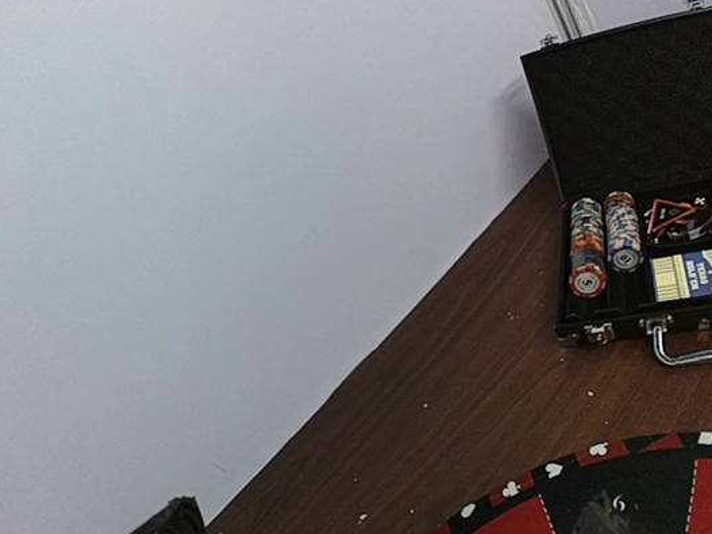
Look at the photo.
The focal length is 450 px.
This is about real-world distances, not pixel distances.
[request] Distance of the point at <43, 403> relative to the point at <301, 440>?
[reply] 0.317 meters
[request] farther from camera: the point at <383, 464> than the point at <422, 362>?
[reply] no
[request] the depth at the point at <184, 392>?
[reply] 0.488 meters
[request] Is it more than 0.9 meters from the camera to the point at <301, 440>?
[reply] no
[request] How far off is the point at <43, 403> from whoever took this picture?
[reply] 0.409 meters
[request] Depth of the point at <322, 156> from the viewer?
[reply] 0.524 meters
[request] Taking depth into account, what's the distance between the point at <422, 362> and the point at <365, 216>?
[reply] 0.192 meters
[request] distance from camera to the point at <365, 216>?
[reply] 0.565 meters
